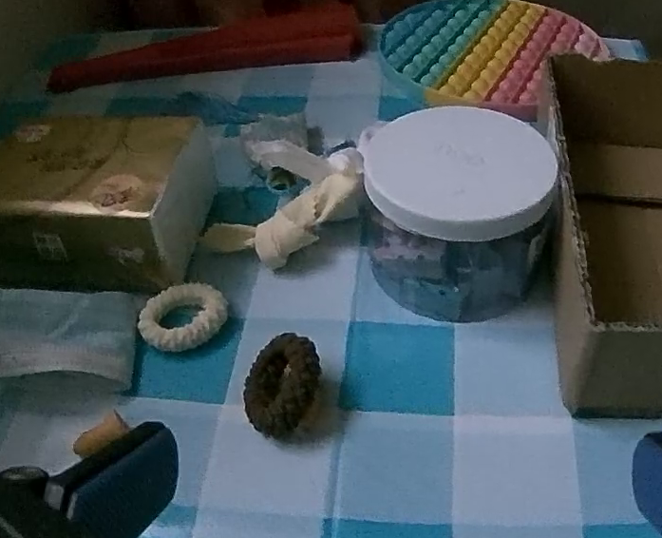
what is distance of the knotted cream cloth to the camera
Answer:
15.7 inches.
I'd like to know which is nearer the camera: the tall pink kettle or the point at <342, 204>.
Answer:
There isn't a tall pink kettle in this view.
Find a white-lidded jar and give the pixel.
Answer:
<457, 213>
Could you estimate how far the light-blue pouch is from the camera?
Answer:
13.4 inches.
i need the depth for the rainbow pop toy at <490, 51>
Answer:
21.9 inches.
How far does the camera sit from the point at <112, 335>?
Answer:
14.1 inches.
